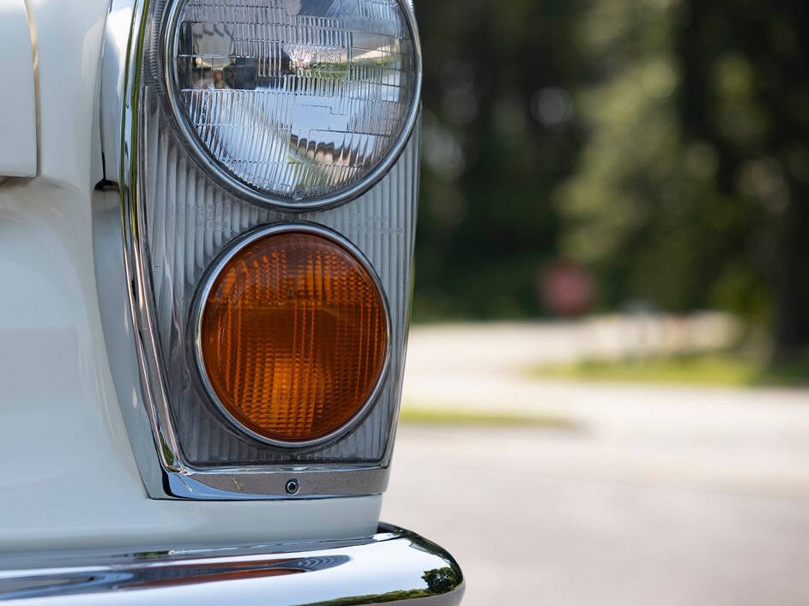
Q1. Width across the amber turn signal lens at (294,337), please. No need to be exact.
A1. Something like 13 centimeters.

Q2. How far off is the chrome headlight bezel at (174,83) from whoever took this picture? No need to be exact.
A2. 113 centimeters from the camera.

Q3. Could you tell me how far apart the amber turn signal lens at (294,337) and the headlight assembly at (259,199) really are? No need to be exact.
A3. That's roughly 9 centimeters.

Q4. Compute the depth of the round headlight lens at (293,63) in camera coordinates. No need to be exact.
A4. Estimated at 116 centimeters.

